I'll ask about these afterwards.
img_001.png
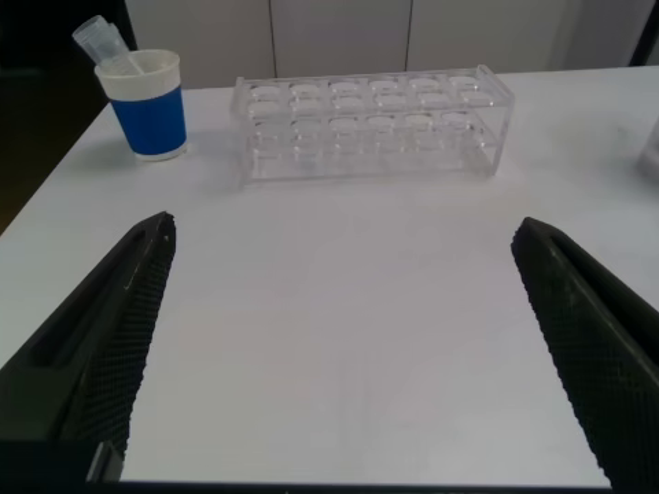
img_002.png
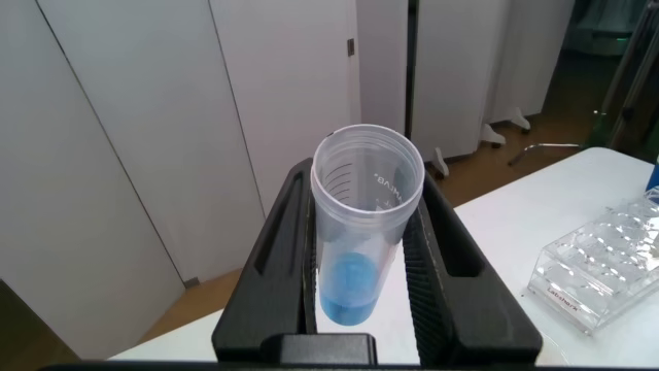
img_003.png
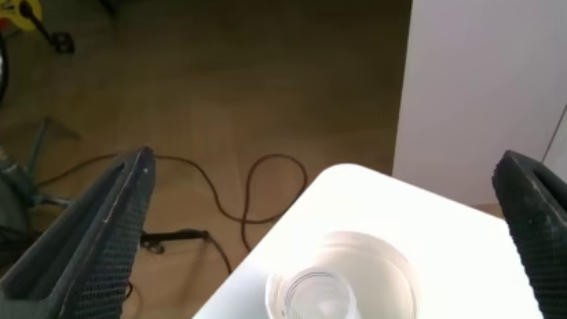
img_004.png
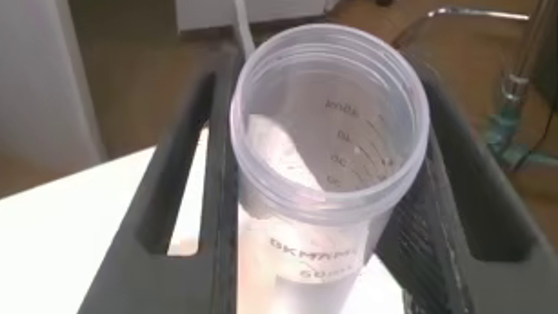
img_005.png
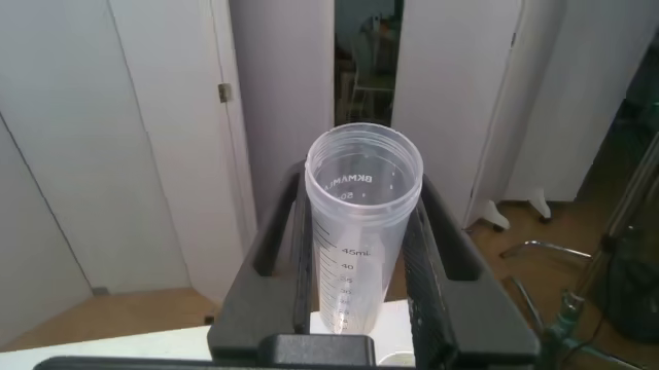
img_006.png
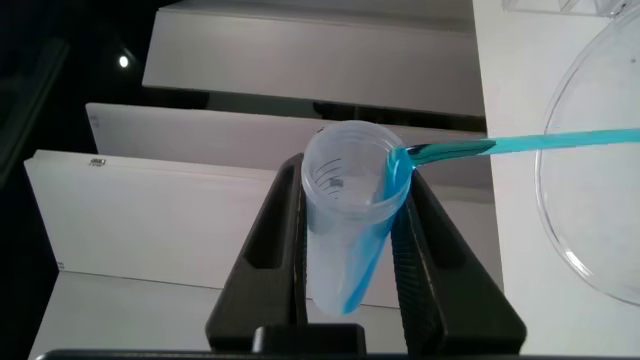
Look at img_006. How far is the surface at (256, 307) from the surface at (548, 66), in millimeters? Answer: 325 millimetres
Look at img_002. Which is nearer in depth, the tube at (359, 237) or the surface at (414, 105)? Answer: the tube at (359, 237)
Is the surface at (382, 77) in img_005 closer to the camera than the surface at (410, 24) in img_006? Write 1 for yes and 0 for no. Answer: 0
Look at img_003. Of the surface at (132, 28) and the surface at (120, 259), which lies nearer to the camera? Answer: the surface at (120, 259)
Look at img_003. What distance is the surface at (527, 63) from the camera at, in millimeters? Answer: 974 millimetres
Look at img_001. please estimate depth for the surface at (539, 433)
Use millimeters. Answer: 232 millimetres
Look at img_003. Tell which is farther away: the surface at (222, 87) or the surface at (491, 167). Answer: the surface at (222, 87)
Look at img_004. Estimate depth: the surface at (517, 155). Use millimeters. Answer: 1119 millimetres
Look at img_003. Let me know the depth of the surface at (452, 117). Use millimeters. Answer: 1057 millimetres
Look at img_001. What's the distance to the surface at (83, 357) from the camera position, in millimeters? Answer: 72 millimetres
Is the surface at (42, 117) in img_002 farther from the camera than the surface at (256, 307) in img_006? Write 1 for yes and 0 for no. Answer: 1
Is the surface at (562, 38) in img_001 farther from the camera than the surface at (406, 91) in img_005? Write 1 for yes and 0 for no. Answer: 0
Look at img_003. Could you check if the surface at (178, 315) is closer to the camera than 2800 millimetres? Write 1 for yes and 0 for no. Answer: 1
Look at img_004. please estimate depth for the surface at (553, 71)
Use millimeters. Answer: 1335 millimetres
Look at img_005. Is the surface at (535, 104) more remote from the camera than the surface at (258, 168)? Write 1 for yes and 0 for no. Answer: 1
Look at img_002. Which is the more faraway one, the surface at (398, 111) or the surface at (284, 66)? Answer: the surface at (398, 111)
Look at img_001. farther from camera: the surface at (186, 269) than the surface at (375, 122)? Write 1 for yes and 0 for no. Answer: 0
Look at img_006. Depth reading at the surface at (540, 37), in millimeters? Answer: 293 millimetres
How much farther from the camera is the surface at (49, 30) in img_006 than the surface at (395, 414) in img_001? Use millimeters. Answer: 2372 millimetres
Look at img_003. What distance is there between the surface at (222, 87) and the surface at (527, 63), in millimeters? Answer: 1254 millimetres
